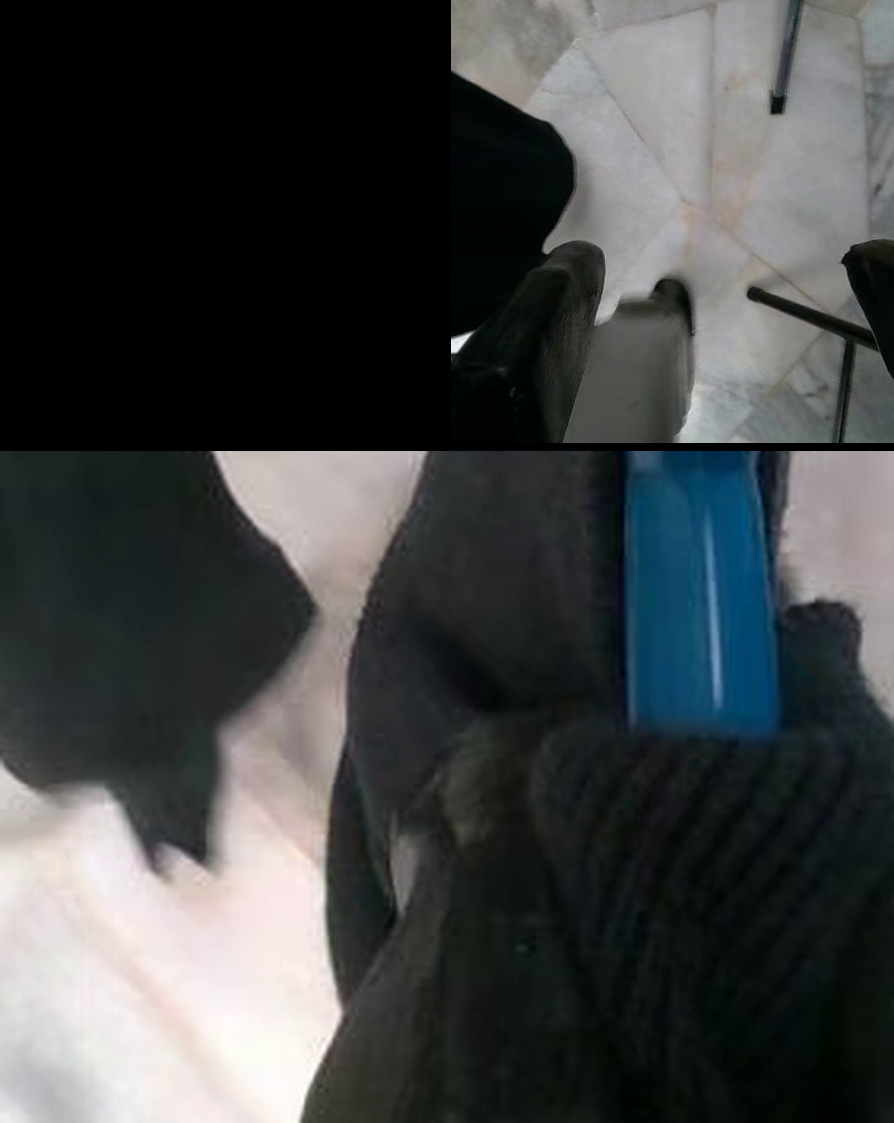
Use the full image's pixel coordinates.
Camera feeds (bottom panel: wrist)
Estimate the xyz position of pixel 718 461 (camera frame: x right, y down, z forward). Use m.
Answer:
(0.017, -0.020, 0.078)

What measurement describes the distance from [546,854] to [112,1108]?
2.413ft

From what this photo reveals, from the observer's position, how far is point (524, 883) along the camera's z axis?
2.60 inches

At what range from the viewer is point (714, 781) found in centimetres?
6.7

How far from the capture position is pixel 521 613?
9.9cm

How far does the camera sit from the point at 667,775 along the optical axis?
2.66 inches

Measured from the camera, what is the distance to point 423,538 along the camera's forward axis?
0.388 feet

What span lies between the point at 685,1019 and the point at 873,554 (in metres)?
0.863

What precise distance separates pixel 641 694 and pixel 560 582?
0.019m

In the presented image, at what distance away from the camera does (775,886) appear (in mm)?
65

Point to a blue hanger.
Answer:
[702, 532]

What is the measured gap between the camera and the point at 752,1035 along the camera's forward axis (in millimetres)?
63

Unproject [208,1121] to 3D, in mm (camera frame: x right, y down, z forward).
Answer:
(-131, 185, 750)

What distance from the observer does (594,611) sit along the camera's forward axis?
0.089 m

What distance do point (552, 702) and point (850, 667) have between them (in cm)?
2.4
